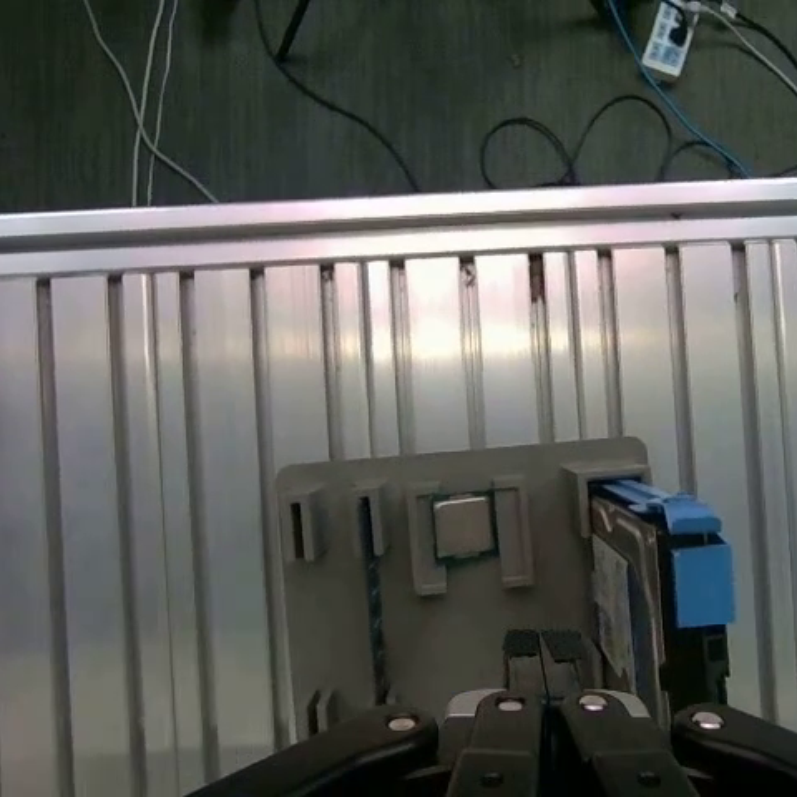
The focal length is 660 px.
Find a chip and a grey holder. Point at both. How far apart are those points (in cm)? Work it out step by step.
Chip: at (464, 528), depth ≈ 35.8 cm
Grey holder: at (349, 640), depth ≈ 36.2 cm
Difference in the image plane ≈ 8.9 cm
Depth difference = 36.2 − 35.8 = 0.4 cm
Straight-line distance = √(difference in the image plane² + depth difference²) = √(8.9² + 0.4²) = 8.9 cm
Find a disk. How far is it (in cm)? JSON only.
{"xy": [633, 572], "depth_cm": 25.2}
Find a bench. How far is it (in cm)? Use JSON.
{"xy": [170, 498], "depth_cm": 37.0}
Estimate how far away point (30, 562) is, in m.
0.365
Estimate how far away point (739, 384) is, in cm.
38.5
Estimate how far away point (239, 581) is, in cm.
37.0
